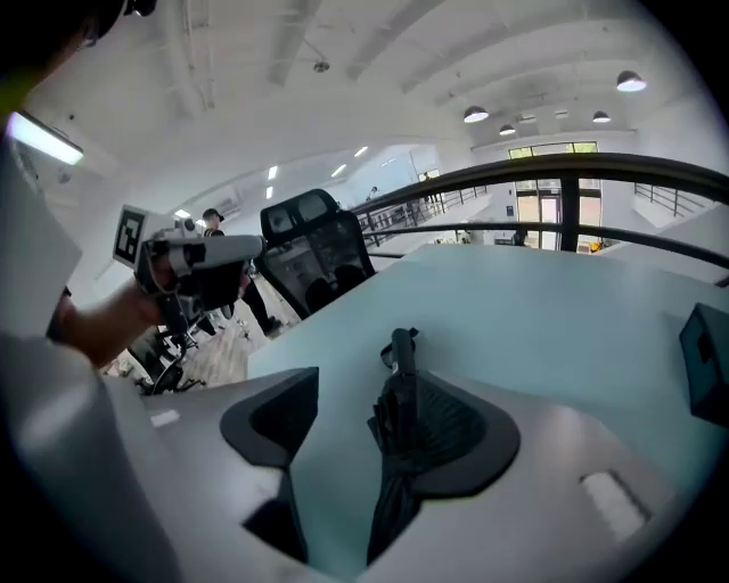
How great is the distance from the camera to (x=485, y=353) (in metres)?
0.22

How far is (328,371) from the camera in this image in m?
0.30

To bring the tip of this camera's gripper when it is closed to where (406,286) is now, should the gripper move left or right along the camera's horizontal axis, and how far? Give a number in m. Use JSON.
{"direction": "right", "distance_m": 0.113}

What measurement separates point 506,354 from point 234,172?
10.296 feet

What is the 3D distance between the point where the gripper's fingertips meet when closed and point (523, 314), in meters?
0.31

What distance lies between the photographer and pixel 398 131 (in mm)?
3102

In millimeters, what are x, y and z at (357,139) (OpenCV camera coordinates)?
(-224, -2823, 2694)

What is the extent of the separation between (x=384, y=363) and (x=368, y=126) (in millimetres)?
4171

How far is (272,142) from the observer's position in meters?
1.96

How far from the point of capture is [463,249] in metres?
0.56

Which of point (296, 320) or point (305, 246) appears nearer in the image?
point (305, 246)

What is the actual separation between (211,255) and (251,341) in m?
2.59

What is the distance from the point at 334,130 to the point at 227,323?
14.289 feet

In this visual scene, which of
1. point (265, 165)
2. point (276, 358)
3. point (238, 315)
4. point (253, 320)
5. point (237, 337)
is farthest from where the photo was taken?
point (238, 315)

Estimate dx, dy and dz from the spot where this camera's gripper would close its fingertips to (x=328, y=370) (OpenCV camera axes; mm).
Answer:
(-68, 106, 192)

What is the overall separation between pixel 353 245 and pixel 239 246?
0.70 metres

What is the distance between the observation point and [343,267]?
812 mm

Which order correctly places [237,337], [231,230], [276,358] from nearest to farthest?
[276,358] → [237,337] → [231,230]

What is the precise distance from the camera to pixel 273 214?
66.3 centimetres

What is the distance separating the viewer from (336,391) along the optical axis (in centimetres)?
25.3

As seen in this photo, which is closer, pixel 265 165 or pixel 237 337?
pixel 265 165

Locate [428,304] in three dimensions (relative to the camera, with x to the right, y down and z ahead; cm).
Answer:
(13.5, 4.1, 37.2)

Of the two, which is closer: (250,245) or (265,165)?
(250,245)

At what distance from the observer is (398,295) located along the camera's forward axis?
1.477 feet

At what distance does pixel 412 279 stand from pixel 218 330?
13.610 ft

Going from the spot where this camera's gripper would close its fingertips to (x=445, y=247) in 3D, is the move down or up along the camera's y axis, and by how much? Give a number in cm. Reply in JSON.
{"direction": "up", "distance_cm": 20.4}

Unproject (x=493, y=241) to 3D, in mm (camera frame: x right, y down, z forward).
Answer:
(5154, -1835, 6049)
